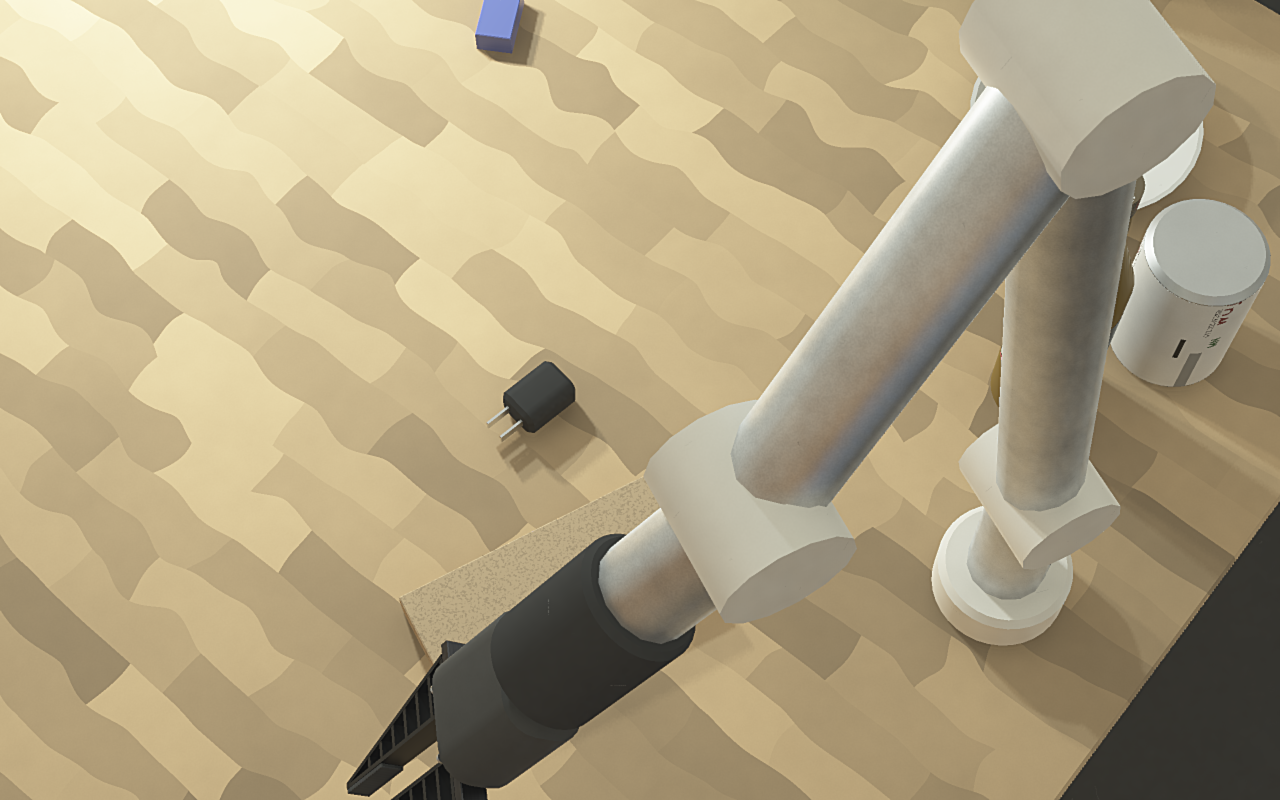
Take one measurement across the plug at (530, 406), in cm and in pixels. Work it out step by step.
True span: about 3.0 cm
Opposite edges: (514, 385), (544, 424)
Span in the image = sqrt((544 - 514)^2 + (424 - 385)^2) = 49 px
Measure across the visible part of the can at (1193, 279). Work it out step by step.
True span: about 12.3 cm
Opposite edges: (1144, 379), (1230, 206)
Span in the image = sqrt((1230 - 1144)^2 + (379 - 206)^2) = 193 px
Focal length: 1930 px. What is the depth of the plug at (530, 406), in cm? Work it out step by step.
Depth = focal length * true span / span in the image = 1930 * 3.0 / 49 = 118.2 cm
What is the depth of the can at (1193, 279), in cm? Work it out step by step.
Depth = focal length * true span / span in the image = 1930 * 12.3 / 193 = 123.0 cm
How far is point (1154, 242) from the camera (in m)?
1.138
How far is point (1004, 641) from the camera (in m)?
1.129
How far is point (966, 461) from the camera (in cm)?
103.2
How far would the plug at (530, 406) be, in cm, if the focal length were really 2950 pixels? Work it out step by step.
Depth = focal length * true span / span in the image = 2950 * 3.0 / 49 = 180.6 cm
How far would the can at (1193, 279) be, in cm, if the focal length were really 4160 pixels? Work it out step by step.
Depth = focal length * true span / span in the image = 4160 * 12.3 / 193 = 265.1 cm
